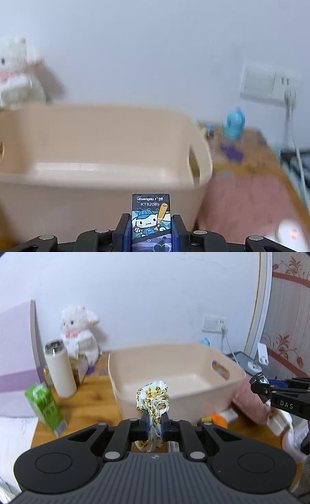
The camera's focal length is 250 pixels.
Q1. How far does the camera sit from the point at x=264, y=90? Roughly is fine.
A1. 620 mm.

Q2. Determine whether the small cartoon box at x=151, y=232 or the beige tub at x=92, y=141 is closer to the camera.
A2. The small cartoon box.

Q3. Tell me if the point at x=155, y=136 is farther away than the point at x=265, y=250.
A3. Yes.

